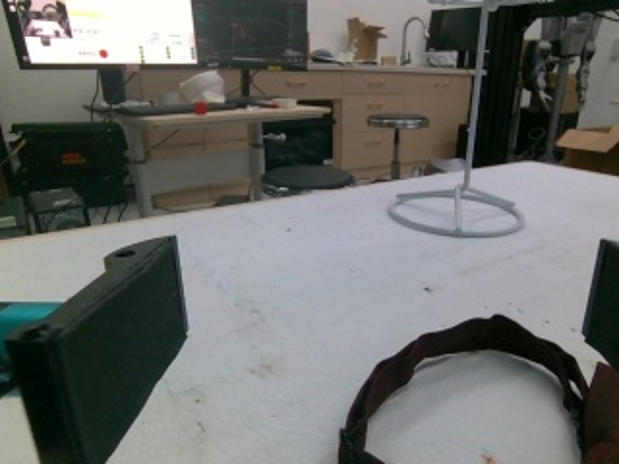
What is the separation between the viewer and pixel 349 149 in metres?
3.31

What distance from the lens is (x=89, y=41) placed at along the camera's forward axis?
1502mm

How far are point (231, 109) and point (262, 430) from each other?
1.66m

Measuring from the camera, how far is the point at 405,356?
18.6 centimetres

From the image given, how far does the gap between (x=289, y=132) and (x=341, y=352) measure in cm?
297.8

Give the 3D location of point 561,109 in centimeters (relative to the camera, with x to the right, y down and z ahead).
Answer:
(248.7, -121.2, 392.3)

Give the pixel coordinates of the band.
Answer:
(461, 339)

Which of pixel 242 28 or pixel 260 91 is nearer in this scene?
pixel 242 28

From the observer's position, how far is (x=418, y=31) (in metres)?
3.54

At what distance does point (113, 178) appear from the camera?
2.55 metres

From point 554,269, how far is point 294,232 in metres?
0.21

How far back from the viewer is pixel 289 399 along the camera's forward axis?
0.18 m

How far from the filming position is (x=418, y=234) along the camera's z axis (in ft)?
1.23

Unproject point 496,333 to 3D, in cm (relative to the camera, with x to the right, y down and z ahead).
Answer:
(9.5, 5.2, 20.7)

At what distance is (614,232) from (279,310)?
33.5 cm

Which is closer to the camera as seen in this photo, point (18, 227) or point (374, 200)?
point (374, 200)

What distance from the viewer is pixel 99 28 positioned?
4.946 feet
